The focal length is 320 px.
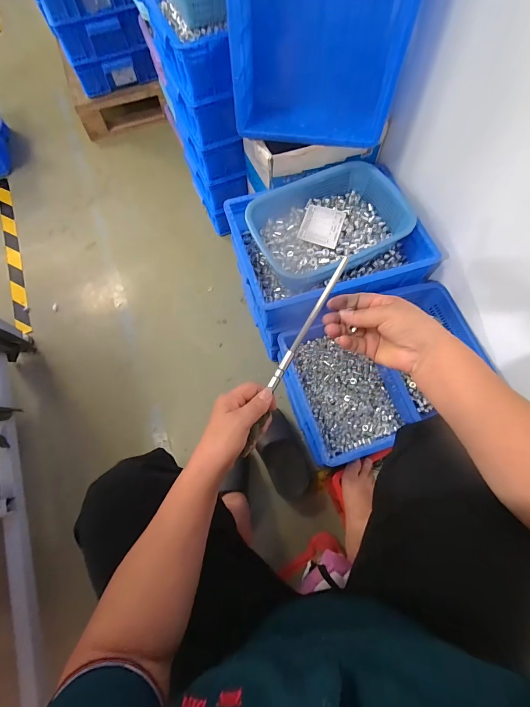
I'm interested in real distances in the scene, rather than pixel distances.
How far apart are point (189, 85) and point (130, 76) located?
0.742m

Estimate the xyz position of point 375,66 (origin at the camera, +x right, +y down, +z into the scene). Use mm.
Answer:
(218, -564, 626)

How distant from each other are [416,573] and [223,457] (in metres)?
0.300

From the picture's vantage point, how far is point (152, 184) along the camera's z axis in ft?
4.129

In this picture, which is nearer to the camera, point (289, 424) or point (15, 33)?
point (289, 424)

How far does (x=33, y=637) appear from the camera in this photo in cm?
60.2

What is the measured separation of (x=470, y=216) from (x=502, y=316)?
0.214 m

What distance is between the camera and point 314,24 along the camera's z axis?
620 mm

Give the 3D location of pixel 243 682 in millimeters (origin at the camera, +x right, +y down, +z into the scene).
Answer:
(-16, 243, 234)

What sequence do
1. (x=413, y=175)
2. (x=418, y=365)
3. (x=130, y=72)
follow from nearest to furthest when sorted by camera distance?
(x=418, y=365)
(x=413, y=175)
(x=130, y=72)

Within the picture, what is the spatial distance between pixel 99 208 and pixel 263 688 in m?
1.386

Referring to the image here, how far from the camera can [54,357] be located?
91.8 cm

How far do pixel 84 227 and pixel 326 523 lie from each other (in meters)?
1.245

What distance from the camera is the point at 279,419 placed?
823mm

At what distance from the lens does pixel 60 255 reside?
1096 millimetres

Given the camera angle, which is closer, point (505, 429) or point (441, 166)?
point (505, 429)

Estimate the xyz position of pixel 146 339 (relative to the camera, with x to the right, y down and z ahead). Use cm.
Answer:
(-35.1, -4.2, 94.7)

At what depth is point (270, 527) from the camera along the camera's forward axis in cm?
77.0

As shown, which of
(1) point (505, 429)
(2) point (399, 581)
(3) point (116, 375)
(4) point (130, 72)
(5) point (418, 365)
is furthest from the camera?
(4) point (130, 72)

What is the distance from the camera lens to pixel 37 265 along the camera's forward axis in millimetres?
1064

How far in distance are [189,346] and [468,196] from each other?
30.24 inches

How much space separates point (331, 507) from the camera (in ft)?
2.560

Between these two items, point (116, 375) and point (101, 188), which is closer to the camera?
point (116, 375)
